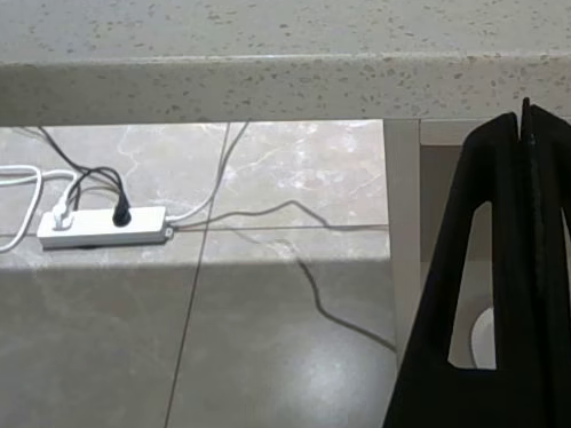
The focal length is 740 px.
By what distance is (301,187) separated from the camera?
54.12 inches

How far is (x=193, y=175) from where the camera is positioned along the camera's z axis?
1.432 meters

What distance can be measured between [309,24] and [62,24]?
116 mm

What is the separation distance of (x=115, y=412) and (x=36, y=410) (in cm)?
11.6

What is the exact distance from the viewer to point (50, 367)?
1237 millimetres

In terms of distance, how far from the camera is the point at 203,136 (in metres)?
1.491

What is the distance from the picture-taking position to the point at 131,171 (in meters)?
1.464

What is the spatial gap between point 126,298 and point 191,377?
0.191 meters

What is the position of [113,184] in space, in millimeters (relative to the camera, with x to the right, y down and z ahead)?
(-300, -56, 1455)

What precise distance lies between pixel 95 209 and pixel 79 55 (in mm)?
1102

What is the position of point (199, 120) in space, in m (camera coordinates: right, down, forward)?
(-0.038, -0.044, 0.364)

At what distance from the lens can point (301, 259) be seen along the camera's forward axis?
1275 millimetres

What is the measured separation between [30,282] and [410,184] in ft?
3.508

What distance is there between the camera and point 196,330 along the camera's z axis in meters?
1.228

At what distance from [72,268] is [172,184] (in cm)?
21.7

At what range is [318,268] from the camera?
1.259 metres

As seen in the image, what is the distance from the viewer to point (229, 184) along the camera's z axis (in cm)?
140.2

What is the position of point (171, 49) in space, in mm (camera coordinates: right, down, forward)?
(-49, -74, 349)
